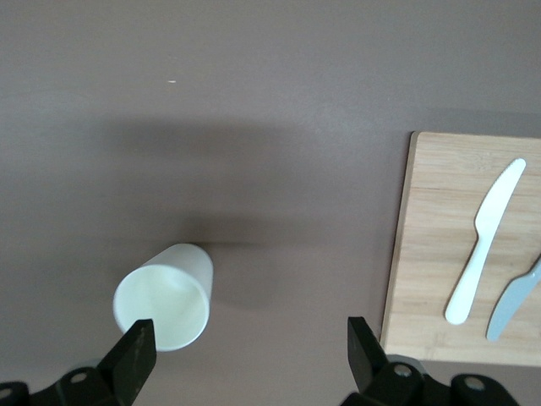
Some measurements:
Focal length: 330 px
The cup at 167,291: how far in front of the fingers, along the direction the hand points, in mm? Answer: 166 mm
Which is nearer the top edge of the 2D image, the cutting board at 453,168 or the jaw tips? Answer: The cutting board at 453,168
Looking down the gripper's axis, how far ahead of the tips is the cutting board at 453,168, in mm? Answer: 149 mm
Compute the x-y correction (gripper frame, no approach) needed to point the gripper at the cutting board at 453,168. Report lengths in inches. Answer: Right by 7 in; up by 3 in
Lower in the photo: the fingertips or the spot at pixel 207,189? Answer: The fingertips
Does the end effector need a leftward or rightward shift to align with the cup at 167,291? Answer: Left
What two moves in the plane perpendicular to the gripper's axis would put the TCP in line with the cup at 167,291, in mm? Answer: Left by 94 mm; down by 48 mm
